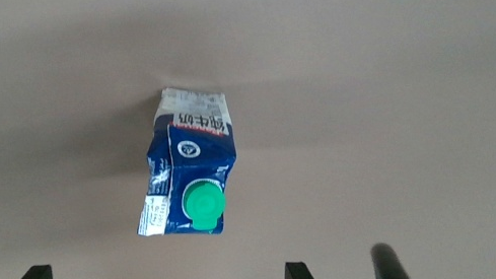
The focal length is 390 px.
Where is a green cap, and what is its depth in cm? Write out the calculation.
Position in the image: (205, 201)
Endpoints: (203, 181), (203, 229)
Apparent size = 229 - 181 = 48 px
True size ≈ 3.7 cm
Depth = focal length · true size / apparent size = 390 · 3.7 / 48 = 30.1 cm
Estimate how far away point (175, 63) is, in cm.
45.9
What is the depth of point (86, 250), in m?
0.55
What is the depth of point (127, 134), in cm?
48.9
